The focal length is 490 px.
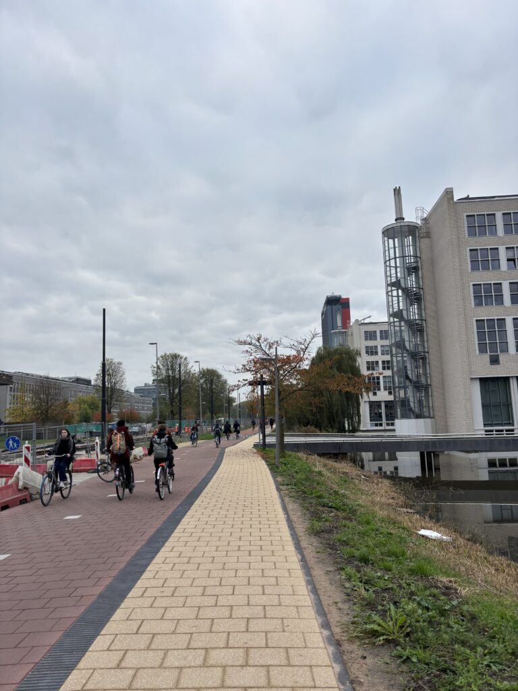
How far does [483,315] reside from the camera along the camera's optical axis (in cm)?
3525

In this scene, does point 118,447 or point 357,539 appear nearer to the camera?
point 357,539

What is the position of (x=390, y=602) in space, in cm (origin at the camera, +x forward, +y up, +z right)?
(431, -227, 116)

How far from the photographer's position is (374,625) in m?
3.75

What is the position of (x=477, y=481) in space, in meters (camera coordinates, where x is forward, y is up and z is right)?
(22.84, -6.34, 10.22)

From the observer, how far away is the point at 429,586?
4863 mm

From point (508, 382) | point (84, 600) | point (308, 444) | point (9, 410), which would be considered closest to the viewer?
point (84, 600)

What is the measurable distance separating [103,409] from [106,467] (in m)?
6.95

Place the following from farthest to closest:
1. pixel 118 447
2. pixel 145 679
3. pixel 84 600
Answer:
pixel 118 447 > pixel 84 600 > pixel 145 679

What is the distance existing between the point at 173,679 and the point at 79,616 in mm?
1438

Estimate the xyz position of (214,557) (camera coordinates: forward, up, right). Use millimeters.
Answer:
(5676, -2460, -512)

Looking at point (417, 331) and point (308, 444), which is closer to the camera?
point (308, 444)

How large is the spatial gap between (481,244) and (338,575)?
36.1m

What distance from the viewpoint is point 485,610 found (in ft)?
13.9

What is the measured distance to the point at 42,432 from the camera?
1777cm

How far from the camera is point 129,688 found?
2.90m

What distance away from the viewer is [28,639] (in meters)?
3.73

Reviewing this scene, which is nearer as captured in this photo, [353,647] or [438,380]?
[353,647]

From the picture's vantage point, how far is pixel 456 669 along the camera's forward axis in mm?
3131

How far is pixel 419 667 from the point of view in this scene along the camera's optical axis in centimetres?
319

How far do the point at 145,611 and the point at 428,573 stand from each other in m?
3.06

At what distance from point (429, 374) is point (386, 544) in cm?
3436

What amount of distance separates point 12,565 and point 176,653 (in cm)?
349
